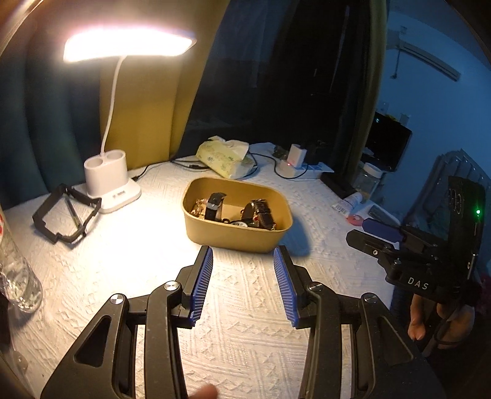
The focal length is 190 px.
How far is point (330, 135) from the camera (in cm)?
95.5
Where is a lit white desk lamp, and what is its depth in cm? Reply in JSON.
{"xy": [107, 181], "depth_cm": 28.0}
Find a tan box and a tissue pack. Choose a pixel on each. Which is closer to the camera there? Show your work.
Tan box: at (236, 238), depth ≈ 25.5 cm
Tissue pack: at (226, 156), depth ≈ 41.4 cm
Depths: 25.5 < 41.4
Answer: tan box
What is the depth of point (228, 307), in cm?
19.9
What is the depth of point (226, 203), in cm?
35.1
